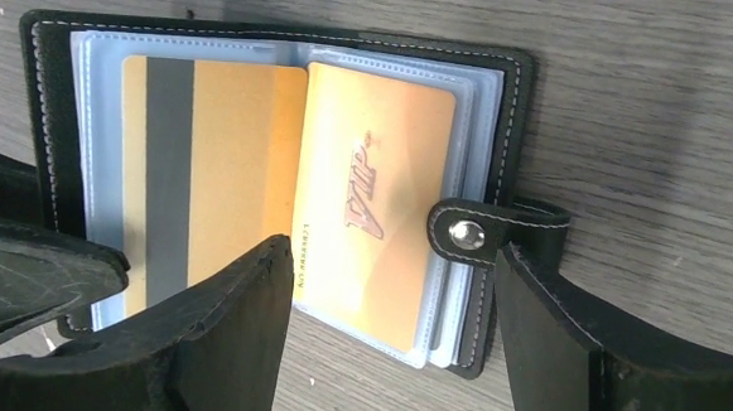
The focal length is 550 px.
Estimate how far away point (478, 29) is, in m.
0.16
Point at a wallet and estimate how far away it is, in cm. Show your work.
Pixel: (228, 133)
Edge pixels: (38, 163), (568, 220)
Apparent size = sqrt((568 - 38)^2 + (220 - 163)^2) = 533 px
Real size ≈ 15.1 cm
Distance = focal length * real size / apparent size = 550 * 15.1 / 533 = 15.6 cm
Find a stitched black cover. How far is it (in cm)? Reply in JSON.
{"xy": [49, 25], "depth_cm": 14.2}
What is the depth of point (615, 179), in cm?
14.8
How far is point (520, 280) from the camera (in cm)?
11.8
